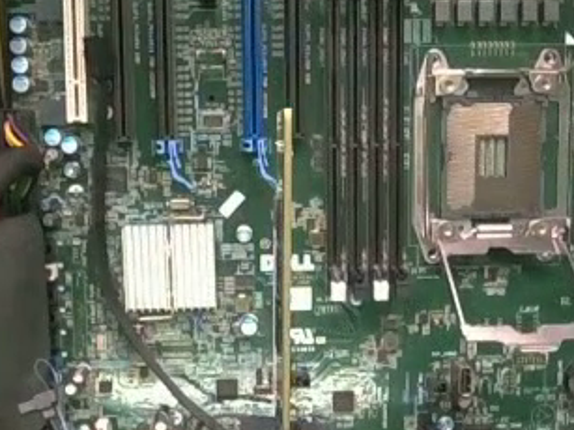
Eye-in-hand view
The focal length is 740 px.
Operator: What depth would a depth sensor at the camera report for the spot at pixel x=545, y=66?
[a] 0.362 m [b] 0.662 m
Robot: [a] 0.362 m
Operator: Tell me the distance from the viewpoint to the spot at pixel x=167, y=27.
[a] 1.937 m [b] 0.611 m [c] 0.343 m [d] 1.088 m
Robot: [c] 0.343 m
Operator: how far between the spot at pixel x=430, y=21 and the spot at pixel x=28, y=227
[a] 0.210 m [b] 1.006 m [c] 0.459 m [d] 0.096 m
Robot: [a] 0.210 m
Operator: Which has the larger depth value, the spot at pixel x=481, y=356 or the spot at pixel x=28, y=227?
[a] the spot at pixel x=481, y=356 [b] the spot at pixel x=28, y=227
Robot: [a] the spot at pixel x=481, y=356
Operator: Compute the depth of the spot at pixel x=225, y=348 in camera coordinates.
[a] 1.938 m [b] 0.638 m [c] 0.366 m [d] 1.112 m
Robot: [c] 0.366 m
